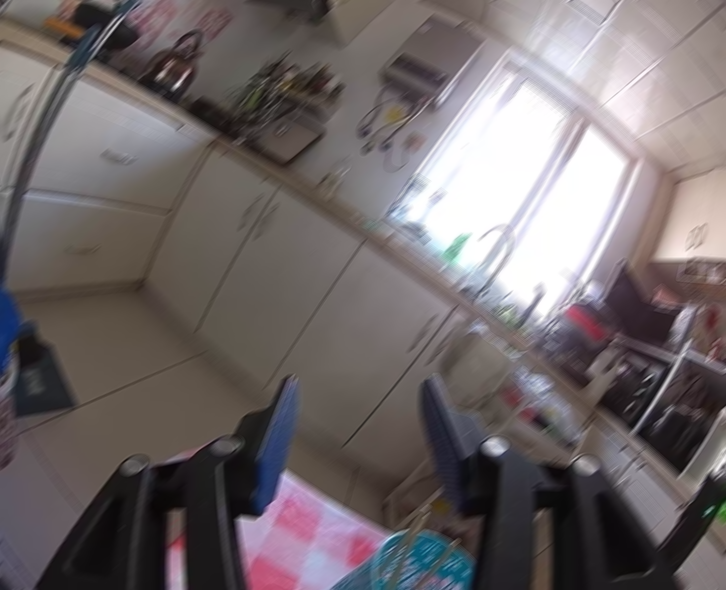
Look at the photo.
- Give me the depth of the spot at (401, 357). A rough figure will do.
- 1077 millimetres
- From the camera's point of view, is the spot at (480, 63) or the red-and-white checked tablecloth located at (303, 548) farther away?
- the spot at (480, 63)
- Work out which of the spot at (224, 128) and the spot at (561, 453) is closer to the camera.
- the spot at (561, 453)
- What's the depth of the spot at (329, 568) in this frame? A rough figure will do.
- 286 millimetres
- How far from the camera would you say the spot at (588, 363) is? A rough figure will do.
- 1187 millimetres
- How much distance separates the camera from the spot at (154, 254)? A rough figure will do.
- 1193 millimetres
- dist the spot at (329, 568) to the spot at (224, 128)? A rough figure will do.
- 1636 millimetres
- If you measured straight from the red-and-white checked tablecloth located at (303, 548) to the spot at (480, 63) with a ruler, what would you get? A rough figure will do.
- 2172 millimetres
